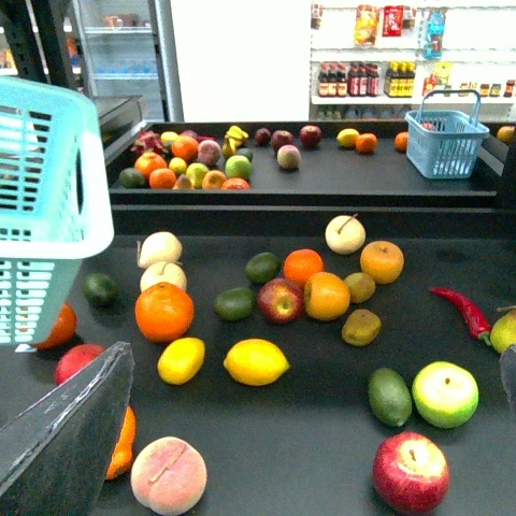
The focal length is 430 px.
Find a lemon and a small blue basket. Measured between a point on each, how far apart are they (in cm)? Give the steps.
Lemon: pixel (256, 363), depth ≈ 62.1 cm
Small blue basket: pixel (447, 143), depth ≈ 131.1 cm
Gap in the image plane ≈ 75.4 cm
Depth gap = 131.1 - 62.1 = 69.0 cm
Distance = √(gap in the image plane² + depth gap²) = √(75.4² + 69.0²) = 102.2 cm
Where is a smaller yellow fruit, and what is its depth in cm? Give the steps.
Position in the image: (182, 361)
Opposite edges: (162, 379), (201, 340)
Span in pixels = √((201 - 162)² + (379 - 340)²) = 55 px
Real span ≈ 8.0 cm
Distance = focal length · real span / span in pixels = 430 · 8.0 / 55 = 62.5 cm
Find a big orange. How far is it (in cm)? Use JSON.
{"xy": [165, 312], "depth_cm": 68.6}
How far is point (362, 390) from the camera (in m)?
0.629
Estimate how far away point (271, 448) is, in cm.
55.3
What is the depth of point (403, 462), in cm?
47.3
